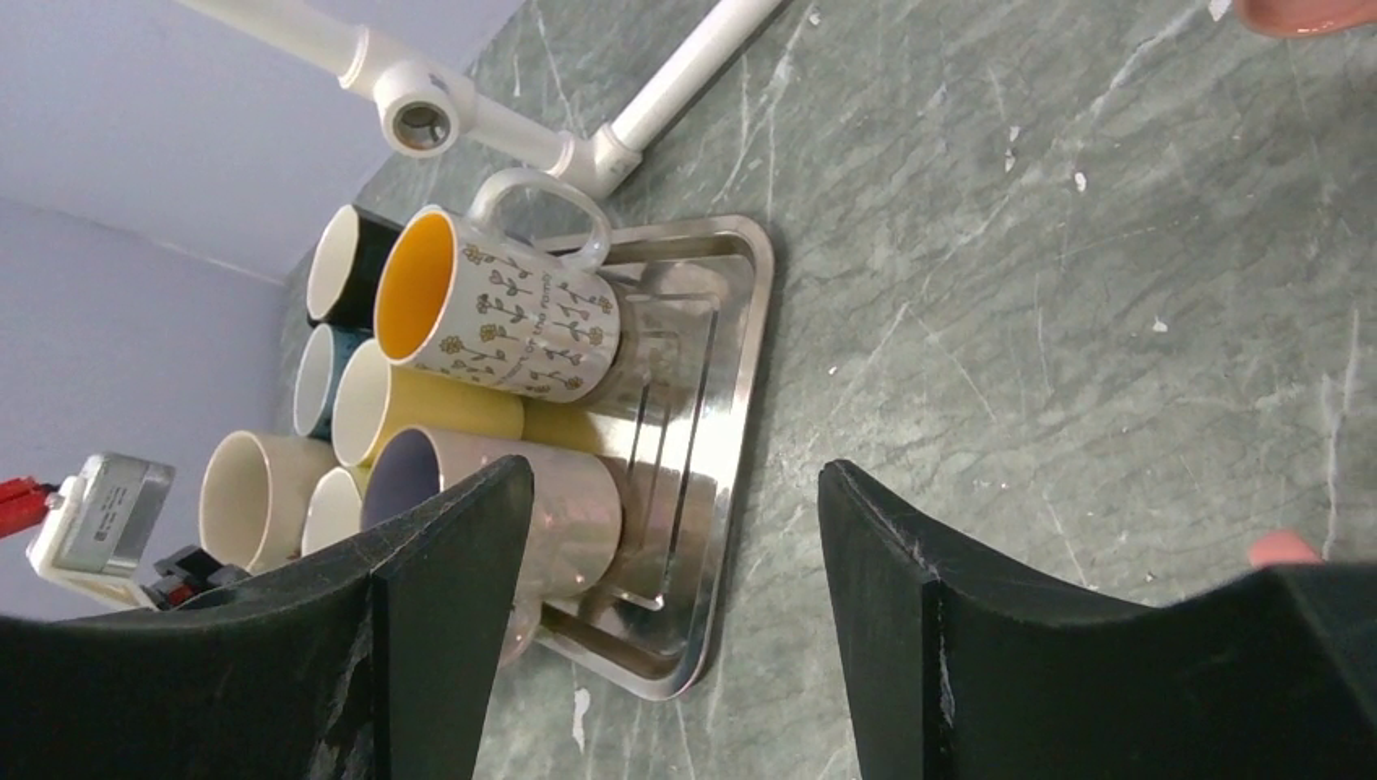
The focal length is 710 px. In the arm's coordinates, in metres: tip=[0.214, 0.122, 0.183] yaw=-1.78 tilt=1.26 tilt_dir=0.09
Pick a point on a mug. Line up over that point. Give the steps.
Mug: at (499, 312)
Where the gripper would land: (992, 526)
Gap right in the picture: about -0.208 m
Gap up in the picture: about 0.116 m
Picture right, in the arm's axes = (cos(yaw), sin(yaw)) = (cos(-1.78), sin(-1.78)) = (-0.208, -0.978)
Picture up, in the arm's axes = (-sin(yaw), cos(yaw)) = (0.978, -0.208)
Move = gap right * picture right + gap up * picture up = -0.208 * (-0.208, -0.978) + 0.116 * (0.978, -0.208) = (0.157, 0.179) m
Goal = tip + move = (0.214, 0.122) + (0.157, 0.179) = (0.371, 0.301) m
Length of the move = sqrt(0.157^2 + 0.179^2) = 0.238 m
Already lined up (within 0.02 m)? 0.238 >= 0.02, so no
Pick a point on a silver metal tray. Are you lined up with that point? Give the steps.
Silver metal tray: at (690, 268)
Where the gripper would land: (992, 526)
Gap right in the picture: about -0.156 m
Gap up in the picture: about 0.157 m
Picture right, in the arm's axes = (cos(yaw), sin(yaw)) = (cos(-1.78), sin(-1.78)) = (-0.208, -0.978)
Picture up, in the arm's axes = (-sin(yaw), cos(yaw)) = (0.978, -0.208)
Move = gap right * picture right + gap up * picture up = -0.156 * (-0.208, -0.978) + 0.157 * (0.978, -0.208) = (0.186, 0.120) m
Goal = tip + move = (0.214, 0.122) + (0.186, 0.120) = (0.400, 0.242) m
Length of the move = sqrt(0.186^2 + 0.120^2) = 0.221 m
Lined up (within 0.02 m)? 0.221 >= 0.02, so no
